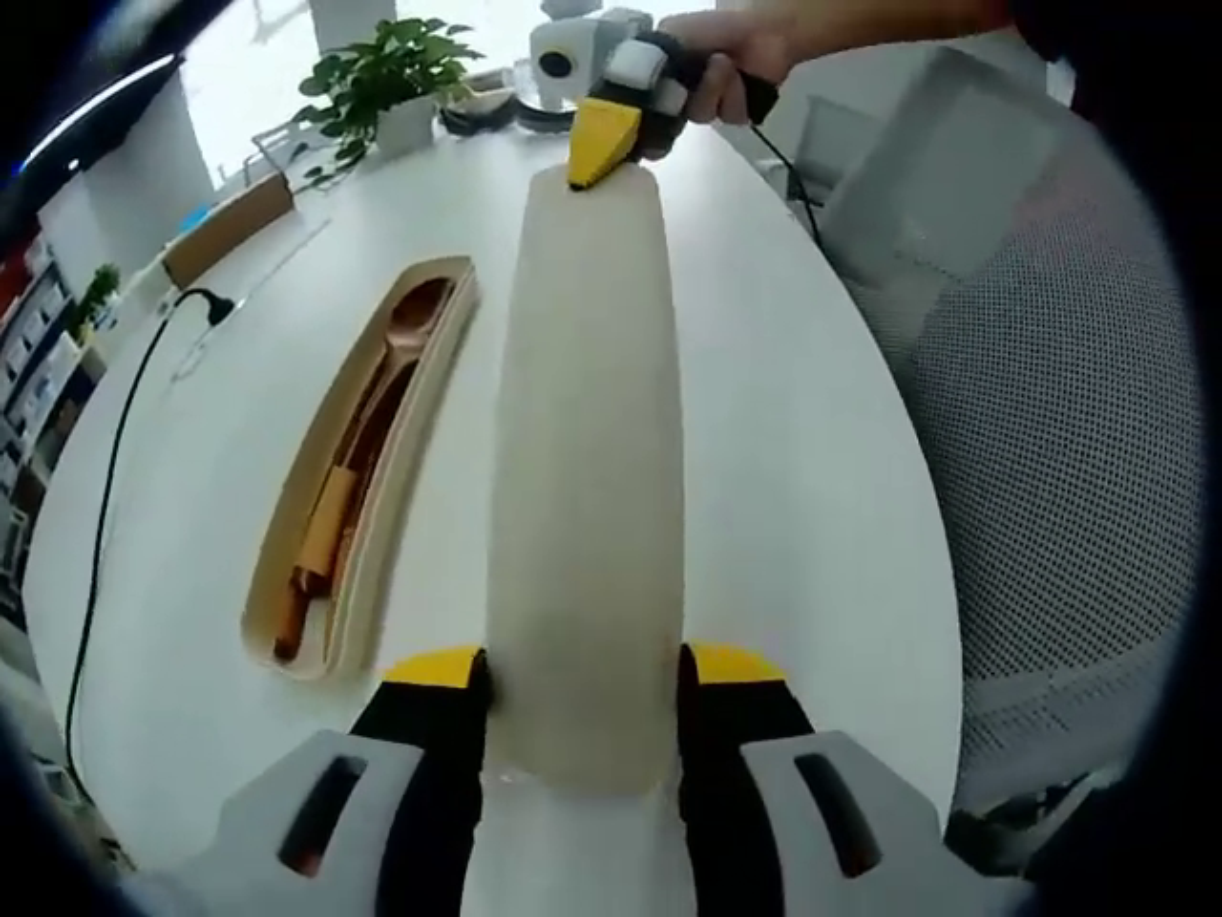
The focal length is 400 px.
camera-frame move from the long cream-coloured plastic case lid at (581, 478) to the wooden spoon at (413, 327): 9.3 cm to the left, 7.5 cm up and 8.7 cm forward
Relative to the open cream cutlery tray at (361, 478), the long cream-coloured plastic case lid is on the right in the image.
depth from camera, the long cream-coloured plastic case lid vs the open cream cutlery tray at (361, 478): closer
